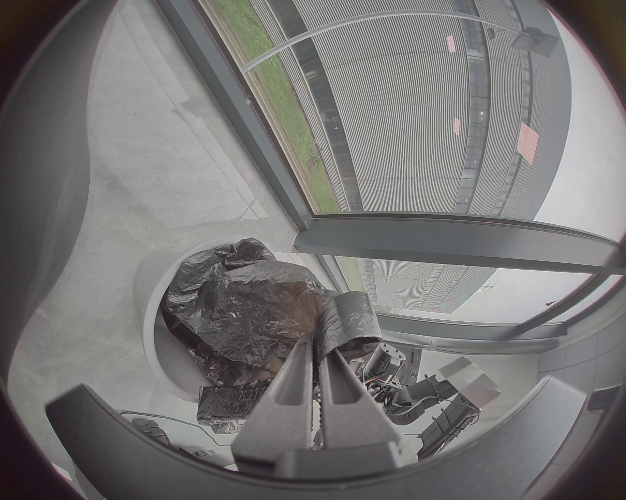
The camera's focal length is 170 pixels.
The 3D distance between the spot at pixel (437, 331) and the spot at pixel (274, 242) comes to 198.8 centimeters.
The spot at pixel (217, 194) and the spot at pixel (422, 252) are 62.3 centimeters apart.
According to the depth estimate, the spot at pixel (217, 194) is 37.9 centimeters from the camera.
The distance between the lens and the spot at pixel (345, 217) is 68.2 centimeters.
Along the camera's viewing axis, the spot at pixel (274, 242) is 59.4 centimeters out.
